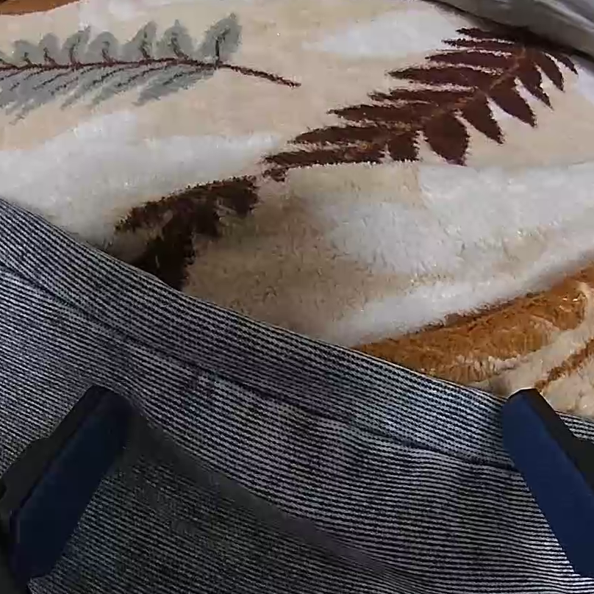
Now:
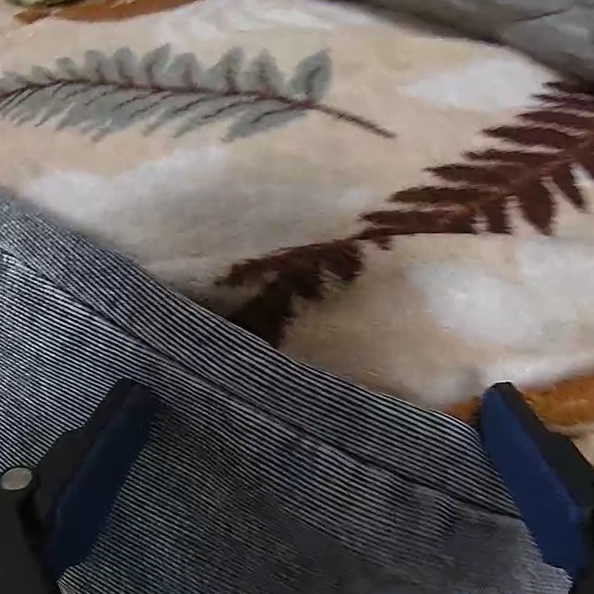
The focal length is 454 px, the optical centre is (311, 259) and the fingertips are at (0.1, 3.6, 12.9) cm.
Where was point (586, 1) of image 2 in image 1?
out of view
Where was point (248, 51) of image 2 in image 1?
[161, 23]
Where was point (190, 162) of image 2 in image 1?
[103, 126]
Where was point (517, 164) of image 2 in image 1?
[427, 102]
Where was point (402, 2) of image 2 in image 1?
out of view
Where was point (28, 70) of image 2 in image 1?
out of view
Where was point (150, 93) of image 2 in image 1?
[71, 70]
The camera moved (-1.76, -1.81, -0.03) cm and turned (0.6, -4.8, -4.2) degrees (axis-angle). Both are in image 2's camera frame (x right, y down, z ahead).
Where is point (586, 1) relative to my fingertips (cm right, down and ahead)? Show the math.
Match in image 1: out of view, so can't triangulate
Estimated depth ~ 13.8 cm
Right of the camera ~ 11.2 cm
Down from the camera ~ -10.6 cm
Offset = (right, down, depth) - fingertips = (11.2, -10.6, 13.8) - (0.1, 3.6, 12.9) = (11.1, -14.2, 0.9) cm
If I closed now, would that point be between the fingertips? no
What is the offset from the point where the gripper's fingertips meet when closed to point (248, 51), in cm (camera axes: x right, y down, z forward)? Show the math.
Match in image 1: (161, 23)
Lens distortion: too large to triangulate
Estimated depth ~ 19.4 cm
Right of the camera ~ -2.9 cm
Down from the camera ~ -9.7 cm
Offset = (right, down, depth) - fingertips = (-2.9, -9.7, 19.4) - (0.1, 3.6, 12.9) = (-3.0, -13.3, 6.5) cm
If I closed now, would that point be between the fingertips? no
